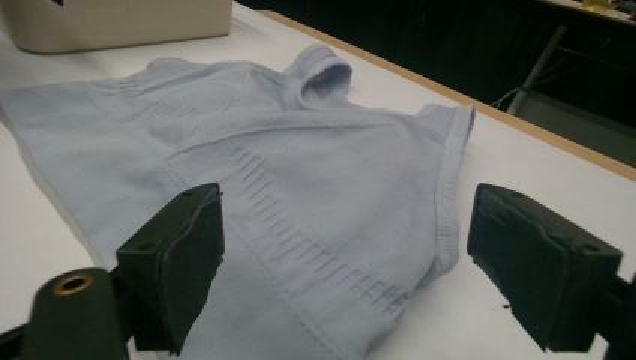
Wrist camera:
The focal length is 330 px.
(1) farther from camera: the point at (x=605, y=57) than the point at (x=68, y=38)?
Solution: yes
(2) farther from camera: the point at (x=27, y=309) than the point at (x=614, y=341)?
Solution: yes
(3) farther from camera: the point at (x=278, y=186) than the point at (x=599, y=246)?
Solution: yes
(4) Checking: how far is the point at (x=369, y=18) from my camera right now?
Solution: 1452 millimetres
